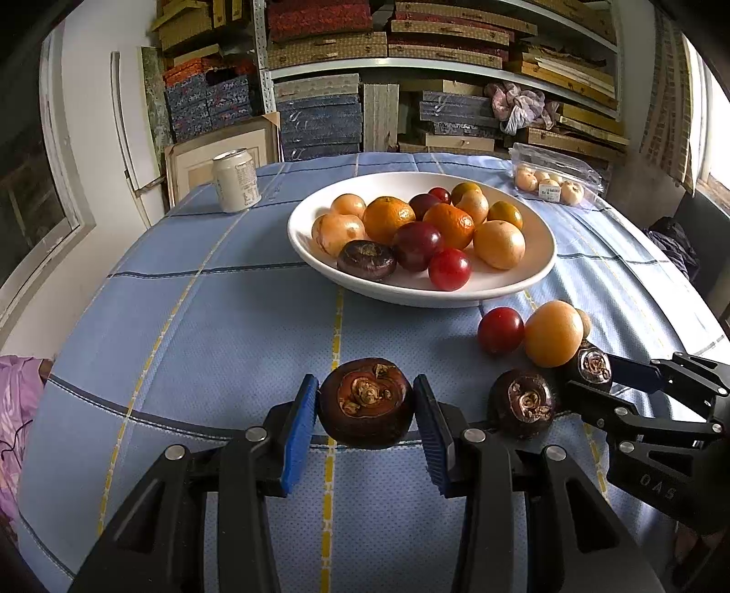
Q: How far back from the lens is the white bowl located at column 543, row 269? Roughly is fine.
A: 178 mm.
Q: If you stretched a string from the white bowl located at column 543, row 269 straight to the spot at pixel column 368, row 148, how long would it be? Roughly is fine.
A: 1262 mm.
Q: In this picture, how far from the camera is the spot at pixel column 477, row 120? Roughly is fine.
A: 1024 mm.
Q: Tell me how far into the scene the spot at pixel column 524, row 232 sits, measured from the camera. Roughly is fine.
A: 252 mm.
